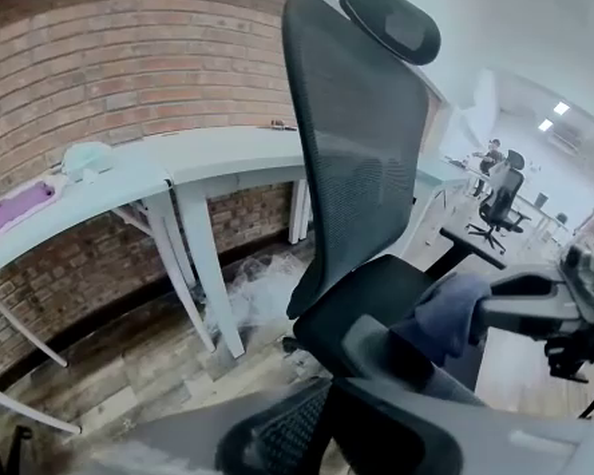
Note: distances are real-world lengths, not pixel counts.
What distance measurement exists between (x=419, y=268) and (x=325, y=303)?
128.6 centimetres

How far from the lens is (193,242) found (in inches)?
16.53

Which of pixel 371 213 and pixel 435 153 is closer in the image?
pixel 371 213

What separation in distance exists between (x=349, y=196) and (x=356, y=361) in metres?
0.268

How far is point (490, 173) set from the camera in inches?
66.73

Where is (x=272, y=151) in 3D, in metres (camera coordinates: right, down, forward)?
(-0.057, -0.192, 0.453)

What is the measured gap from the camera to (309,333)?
0.406 m

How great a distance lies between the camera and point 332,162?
0.297 metres

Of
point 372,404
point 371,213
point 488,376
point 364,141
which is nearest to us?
point 372,404

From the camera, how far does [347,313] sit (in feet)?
1.491

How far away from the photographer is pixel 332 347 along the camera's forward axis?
372mm

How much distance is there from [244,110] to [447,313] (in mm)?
1036

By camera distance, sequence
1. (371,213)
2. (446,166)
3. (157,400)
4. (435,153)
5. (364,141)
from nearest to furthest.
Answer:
(364,141)
(371,213)
(157,400)
(446,166)
(435,153)

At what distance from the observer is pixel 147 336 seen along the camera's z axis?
30.39 inches

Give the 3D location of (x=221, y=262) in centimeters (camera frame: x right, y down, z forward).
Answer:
(-45.2, 14.1, 118.1)

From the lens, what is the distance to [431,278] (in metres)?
0.587

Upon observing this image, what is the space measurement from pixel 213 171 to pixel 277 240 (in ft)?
3.549

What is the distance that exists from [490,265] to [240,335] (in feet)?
8.094

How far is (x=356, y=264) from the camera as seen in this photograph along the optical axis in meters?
0.434

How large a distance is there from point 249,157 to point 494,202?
262.8 centimetres

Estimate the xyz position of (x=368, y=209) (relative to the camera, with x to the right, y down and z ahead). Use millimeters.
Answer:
(148, -62, 410)

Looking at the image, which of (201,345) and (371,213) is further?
(201,345)

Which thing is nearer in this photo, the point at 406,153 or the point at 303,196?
the point at 406,153
